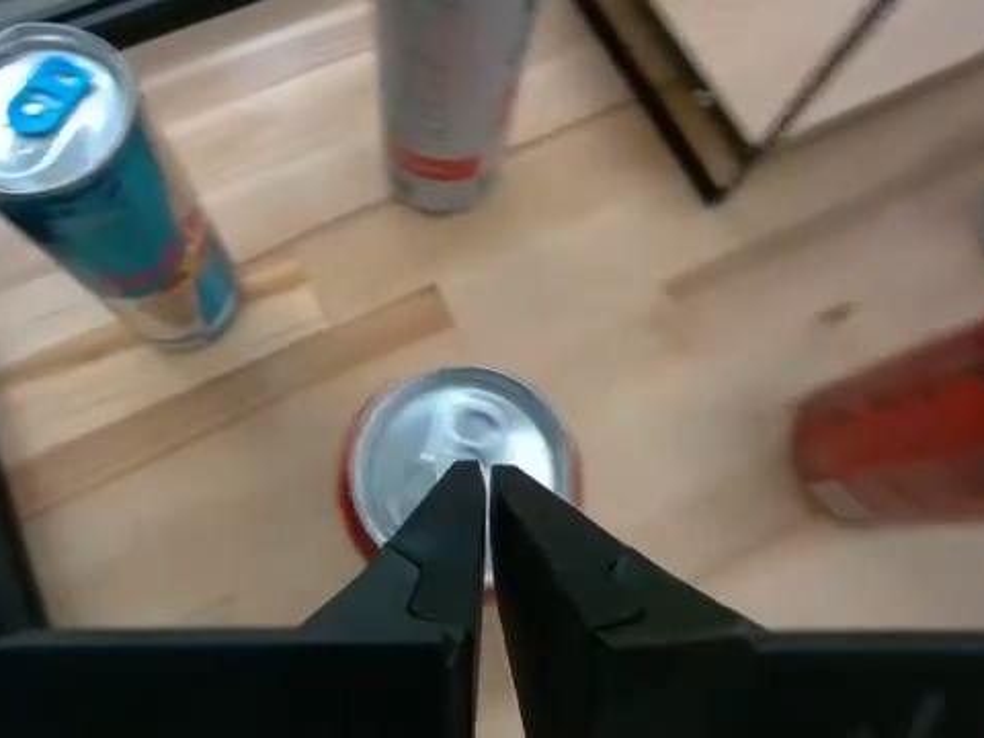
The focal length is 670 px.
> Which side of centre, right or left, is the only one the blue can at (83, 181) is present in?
left
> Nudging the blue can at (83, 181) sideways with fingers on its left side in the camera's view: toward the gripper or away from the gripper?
toward the gripper
